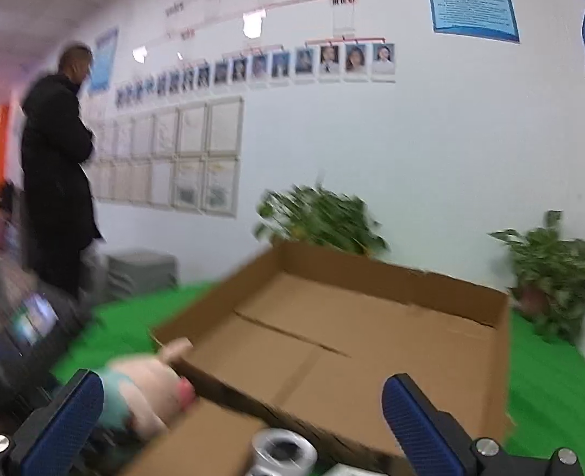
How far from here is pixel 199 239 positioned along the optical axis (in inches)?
81.65

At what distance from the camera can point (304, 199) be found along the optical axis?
1475 mm

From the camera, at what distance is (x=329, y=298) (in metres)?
0.609

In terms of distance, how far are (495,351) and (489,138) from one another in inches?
43.23

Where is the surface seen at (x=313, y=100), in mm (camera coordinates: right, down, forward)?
(125, -700, 1617)

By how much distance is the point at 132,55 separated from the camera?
93.33 inches

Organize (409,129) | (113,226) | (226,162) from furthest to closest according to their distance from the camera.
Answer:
(113,226), (226,162), (409,129)

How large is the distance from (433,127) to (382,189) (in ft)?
1.236

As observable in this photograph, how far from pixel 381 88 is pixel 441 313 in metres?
1.225

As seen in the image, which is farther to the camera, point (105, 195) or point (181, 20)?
point (105, 195)

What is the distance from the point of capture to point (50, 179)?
1.118 metres

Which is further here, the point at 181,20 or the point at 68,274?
the point at 181,20

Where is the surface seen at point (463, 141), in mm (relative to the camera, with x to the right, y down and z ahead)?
(746, -422, 1276)

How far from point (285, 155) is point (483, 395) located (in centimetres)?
151.7

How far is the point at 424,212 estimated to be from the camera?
54.99 inches

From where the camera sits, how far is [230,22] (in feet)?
6.038

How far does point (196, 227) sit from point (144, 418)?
1908 mm

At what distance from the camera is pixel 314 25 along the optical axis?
1.564m

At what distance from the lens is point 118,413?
0.745 feet

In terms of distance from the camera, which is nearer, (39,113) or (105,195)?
(39,113)

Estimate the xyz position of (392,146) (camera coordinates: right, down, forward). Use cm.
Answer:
(46.2, -41.5, 144.3)

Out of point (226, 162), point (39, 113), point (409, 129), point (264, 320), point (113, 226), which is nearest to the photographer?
point (264, 320)

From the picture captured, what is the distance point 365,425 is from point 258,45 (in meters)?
1.961
